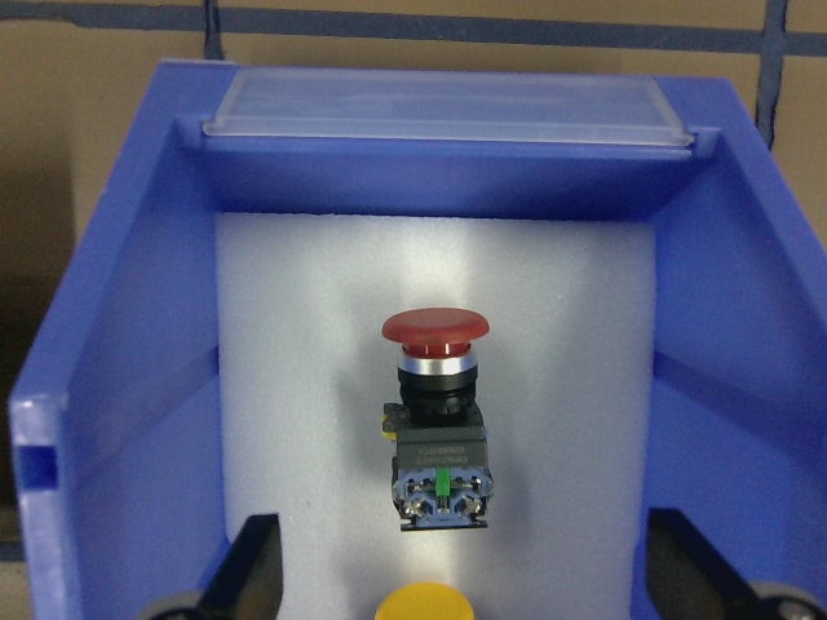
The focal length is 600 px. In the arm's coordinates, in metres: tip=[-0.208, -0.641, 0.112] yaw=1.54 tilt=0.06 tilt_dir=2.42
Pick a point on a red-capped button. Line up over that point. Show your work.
Red-capped button: at (429, 332)
Spot straight below the gripper: (445, 467)
Error right in the image ~ -0.005 m
Error up in the image ~ 0.046 m
Image right, in the arm's axes = (cos(yaw), sin(yaw)) = (cos(1.54), sin(1.54)) = (0.031, 1.000)
Image up, in the arm's axes = (-sin(yaw), cos(yaw)) = (-1.000, 0.031)
Move = error right * image right + error up * image up = -0.005 * (0.031, 1.000) + 0.046 * (-1.000, 0.031) = (-0.046, -0.004) m
Goal = tip + move = (-0.208, -0.641) + (-0.046, -0.004) = (-0.254, -0.645) m
Distance to move = sqrt((-0.046)**2 + (-0.004)**2) = 0.046 m
Lined up to begin with (within 0.02 m)? 0.046 >= 0.02, so no
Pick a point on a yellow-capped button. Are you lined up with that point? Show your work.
Yellow-capped button: at (418, 601)
Spot straight below the gripper: (445, 467)
Error right in the image ~ -0.010 m
Error up in the image ~ -0.064 m
Image right, in the arm's axes = (cos(yaw), sin(yaw)) = (cos(1.54), sin(1.54)) = (0.031, 1.000)
Image up, in the arm's axes = (-sin(yaw), cos(yaw)) = (-1.000, 0.031)
Move = error right * image right + error up * image up = -0.010 * (0.031, 1.000) + (-0.064) * (-1.000, 0.031) = (0.064, -0.012) m
Goal = tip + move = (-0.208, -0.641) + (0.064, -0.012) = (-0.144, -0.653) m
Distance to move = sqrt(0.064**2 + (-0.012)**2) = 0.065 m
Lined up (within 0.02 m)? 0.065 >= 0.02, so no
